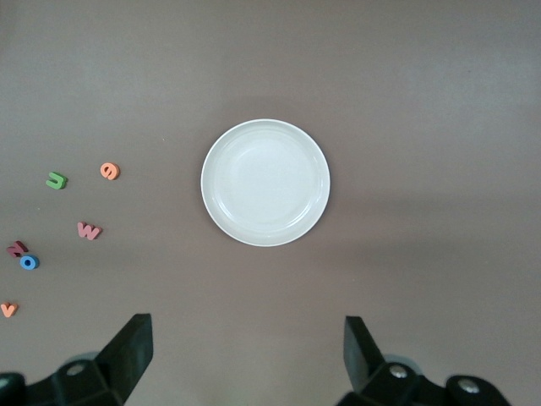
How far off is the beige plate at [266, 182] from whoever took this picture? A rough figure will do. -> That's 0.52 metres.
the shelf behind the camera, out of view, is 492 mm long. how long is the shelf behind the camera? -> 492 mm
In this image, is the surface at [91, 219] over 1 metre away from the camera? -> No
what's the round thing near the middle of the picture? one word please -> plate
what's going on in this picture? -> a white plate sits on a plain greyish surface with several small colorful letters scattered to its left and two black gripper fingers at the bottom.
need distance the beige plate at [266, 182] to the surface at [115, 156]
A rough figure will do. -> Just about 0.24 metres.
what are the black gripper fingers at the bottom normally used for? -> they're used for grabbing and holding things.
